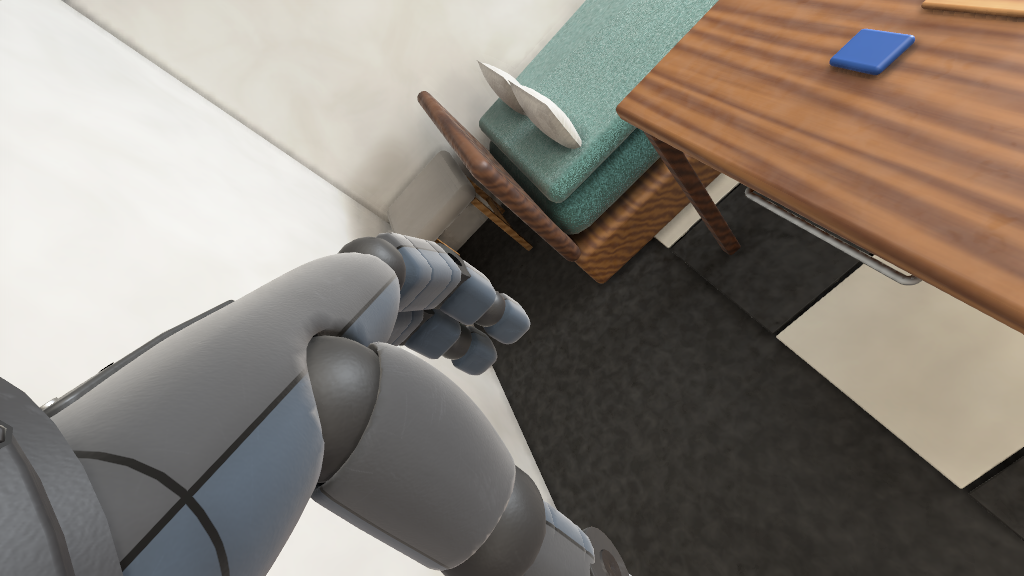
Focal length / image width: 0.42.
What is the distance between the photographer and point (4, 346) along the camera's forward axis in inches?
28.43

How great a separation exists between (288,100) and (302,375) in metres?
2.480

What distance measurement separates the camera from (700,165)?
1.792m

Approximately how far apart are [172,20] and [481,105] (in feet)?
4.470

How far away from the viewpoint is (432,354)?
168 millimetres

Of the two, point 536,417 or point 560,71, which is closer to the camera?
point 536,417

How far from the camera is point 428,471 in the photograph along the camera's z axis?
7.0 cm

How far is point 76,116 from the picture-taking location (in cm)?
127.2

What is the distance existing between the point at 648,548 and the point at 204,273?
1.495 meters

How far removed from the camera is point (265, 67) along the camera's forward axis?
2.038m

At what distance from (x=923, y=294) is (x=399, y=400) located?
5.341 ft

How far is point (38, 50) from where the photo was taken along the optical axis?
1368mm

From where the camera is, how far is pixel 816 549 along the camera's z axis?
45.17 inches

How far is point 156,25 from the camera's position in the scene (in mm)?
1835

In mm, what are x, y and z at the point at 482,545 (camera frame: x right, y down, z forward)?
(-5, 44, 78)

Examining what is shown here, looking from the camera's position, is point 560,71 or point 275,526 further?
point 560,71

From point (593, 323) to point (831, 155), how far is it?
48.90 inches

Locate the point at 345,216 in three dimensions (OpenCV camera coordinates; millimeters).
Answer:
(-818, -351, 2235)

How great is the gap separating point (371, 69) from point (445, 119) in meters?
0.653

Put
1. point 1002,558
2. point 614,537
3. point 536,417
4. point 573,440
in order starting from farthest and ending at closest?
point 536,417, point 573,440, point 614,537, point 1002,558

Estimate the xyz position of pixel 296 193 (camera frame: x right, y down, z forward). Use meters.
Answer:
(-0.948, -0.415, 2.002)

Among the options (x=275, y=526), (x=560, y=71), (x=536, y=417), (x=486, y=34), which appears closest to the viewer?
(x=275, y=526)

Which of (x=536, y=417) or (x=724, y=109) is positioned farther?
(x=536, y=417)
